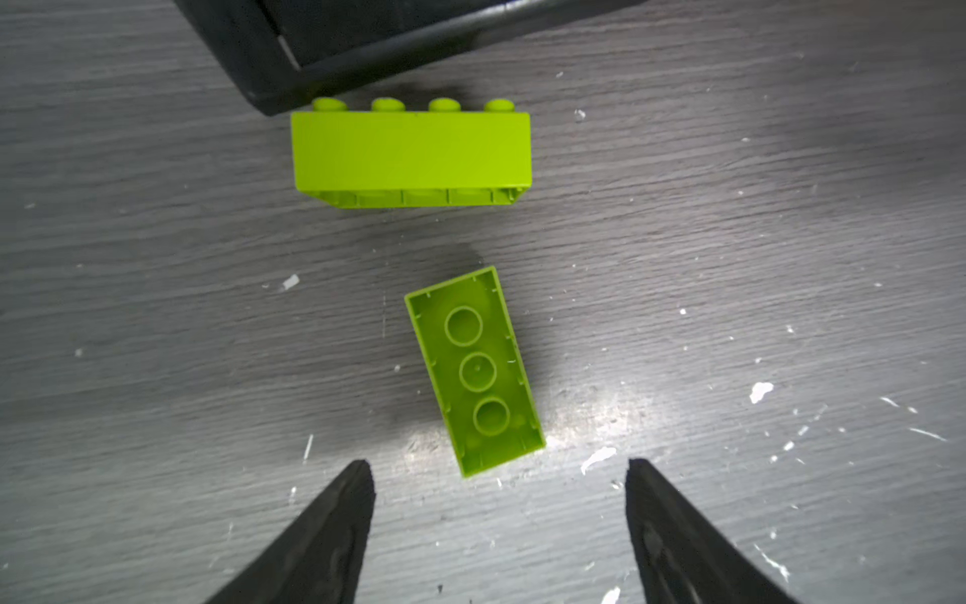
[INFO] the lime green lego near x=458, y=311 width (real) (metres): 0.032
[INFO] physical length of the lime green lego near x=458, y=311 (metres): 0.063
